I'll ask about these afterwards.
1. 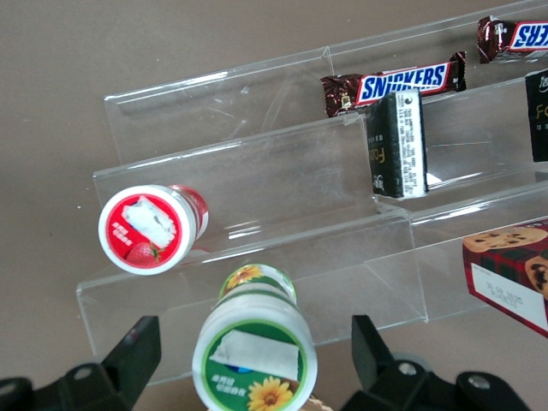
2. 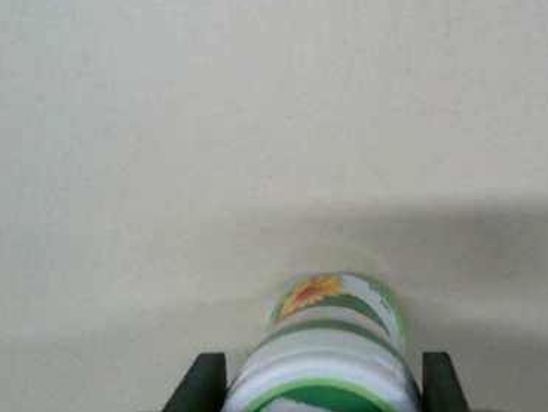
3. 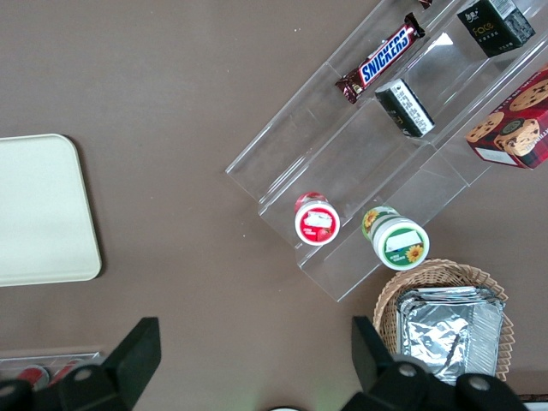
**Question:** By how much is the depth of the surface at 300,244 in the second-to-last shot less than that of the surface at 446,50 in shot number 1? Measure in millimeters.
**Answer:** 145

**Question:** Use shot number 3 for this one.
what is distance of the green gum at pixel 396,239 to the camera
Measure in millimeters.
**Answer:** 343

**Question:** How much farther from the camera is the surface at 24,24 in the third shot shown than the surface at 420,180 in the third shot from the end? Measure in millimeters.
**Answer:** 282

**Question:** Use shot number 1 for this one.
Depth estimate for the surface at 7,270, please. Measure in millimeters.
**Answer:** 363

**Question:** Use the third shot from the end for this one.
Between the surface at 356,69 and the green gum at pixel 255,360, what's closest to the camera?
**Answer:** green gum at pixel 255,360

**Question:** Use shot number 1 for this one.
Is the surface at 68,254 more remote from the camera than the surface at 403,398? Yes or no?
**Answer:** Yes.

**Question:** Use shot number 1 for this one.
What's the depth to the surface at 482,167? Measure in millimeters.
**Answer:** 356

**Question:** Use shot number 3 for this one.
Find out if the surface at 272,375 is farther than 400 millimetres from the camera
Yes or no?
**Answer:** Yes.

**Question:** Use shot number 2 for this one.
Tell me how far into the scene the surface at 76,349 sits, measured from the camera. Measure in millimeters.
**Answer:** 240

